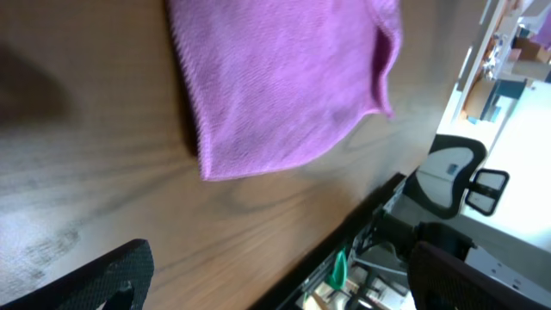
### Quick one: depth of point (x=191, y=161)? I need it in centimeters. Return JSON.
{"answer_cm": 16.6}

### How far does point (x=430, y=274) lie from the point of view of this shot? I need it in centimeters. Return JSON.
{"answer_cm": 8.1}

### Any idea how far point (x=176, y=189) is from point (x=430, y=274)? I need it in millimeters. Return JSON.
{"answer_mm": 135}

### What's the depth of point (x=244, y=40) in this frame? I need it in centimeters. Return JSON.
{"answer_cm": 16.3}

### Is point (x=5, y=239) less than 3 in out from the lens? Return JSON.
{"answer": false}

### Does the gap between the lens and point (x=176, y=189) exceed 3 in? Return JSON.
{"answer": true}

